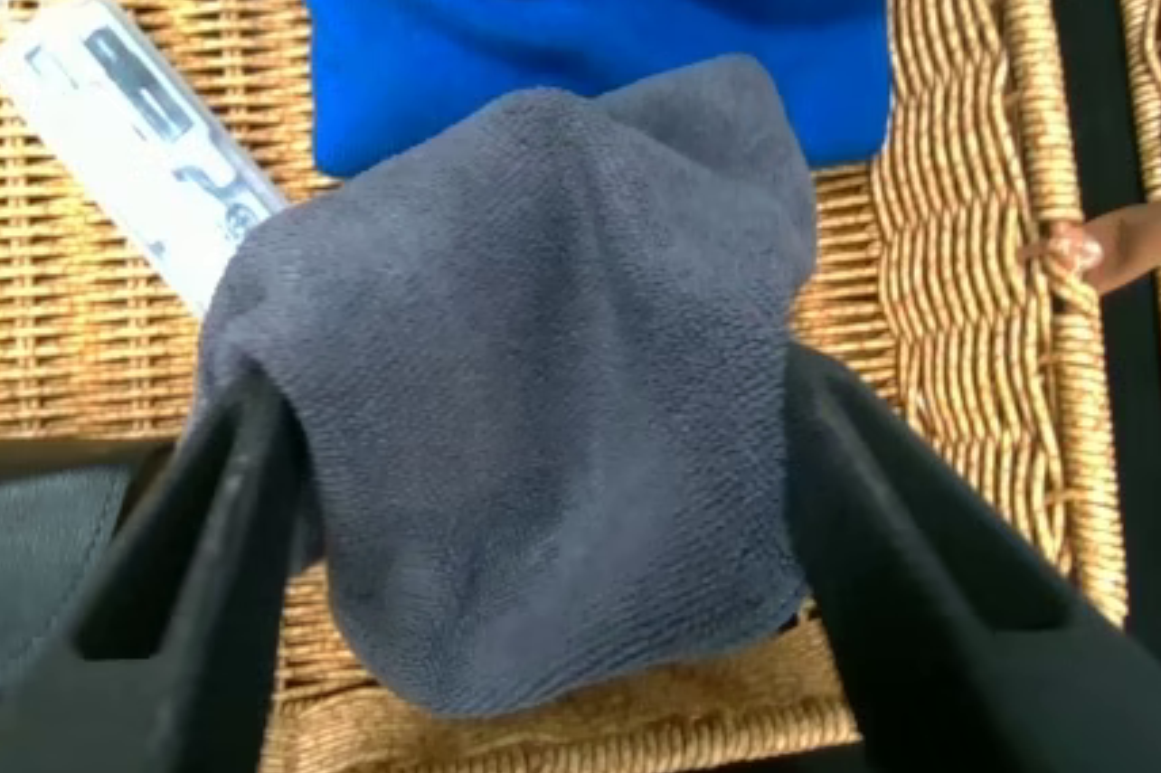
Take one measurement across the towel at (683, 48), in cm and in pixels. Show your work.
Real size ≈ 15.0 cm
Opposite edges: (313, 48), (885, 48)
Apparent size = 885 - 313 = 572 px
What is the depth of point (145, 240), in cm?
21.7
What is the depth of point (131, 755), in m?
0.068
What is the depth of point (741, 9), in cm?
22.3
